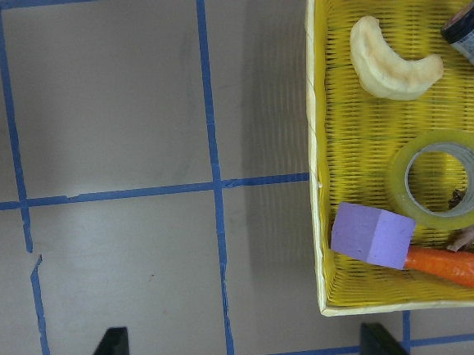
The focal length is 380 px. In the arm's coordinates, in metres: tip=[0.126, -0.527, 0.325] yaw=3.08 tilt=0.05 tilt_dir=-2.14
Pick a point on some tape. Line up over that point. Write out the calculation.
Tape: pixel (456, 143)
Going straight down, the gripper lands at: (219, 227)
Offset right in the image ≈ 0.261 m
Offset up in the image ≈ 0.095 m
Image right, in the arm's axes = (cos(yaw), sin(yaw)) = (cos(3.08), sin(3.08)) = (-0.998, 0.062)
Image up, in the arm's axes = (-sin(yaw), cos(yaw)) = (-0.062, -0.998)
Move = offset right * image right + offset up * image up = 0.261 * (-0.998, 0.062) + 0.095 * (-0.062, -0.998) = (-0.266, -0.079) m
Goal = tip + move = (0.126, -0.527) + (-0.266, -0.079) = (-0.140, -0.606) m
Distance to move = sqrt((-0.266)^2 + (-0.079)^2) = 0.277 m
Lined up already (within 0.02 m)? 0.277 >= 0.02, so no
